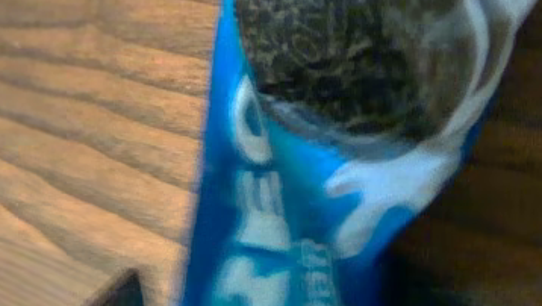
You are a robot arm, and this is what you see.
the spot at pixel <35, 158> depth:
15.0cm
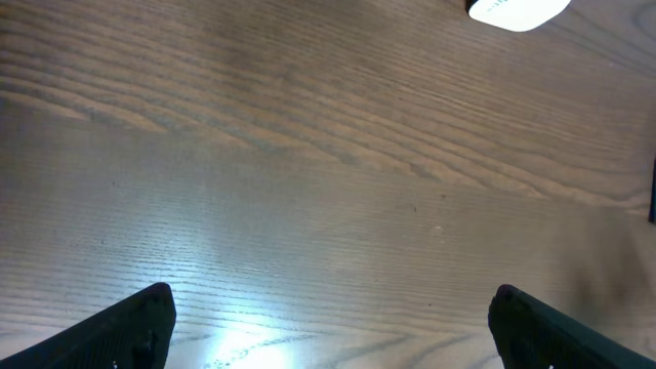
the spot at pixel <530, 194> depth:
41.1cm
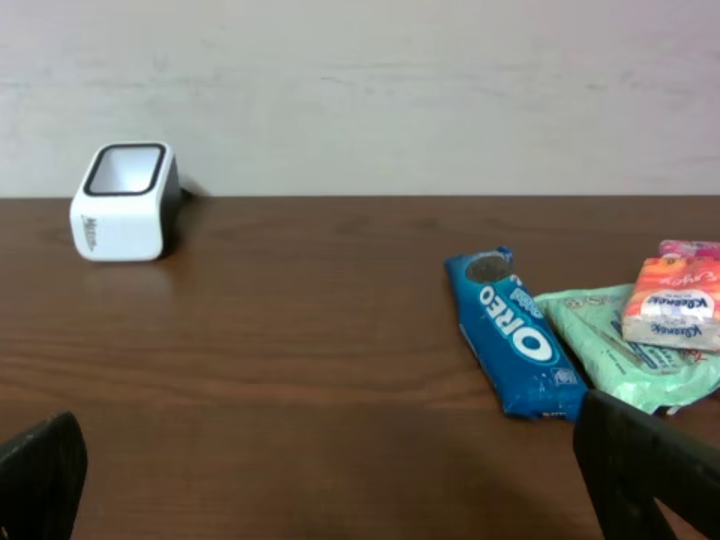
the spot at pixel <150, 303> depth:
41.1cm
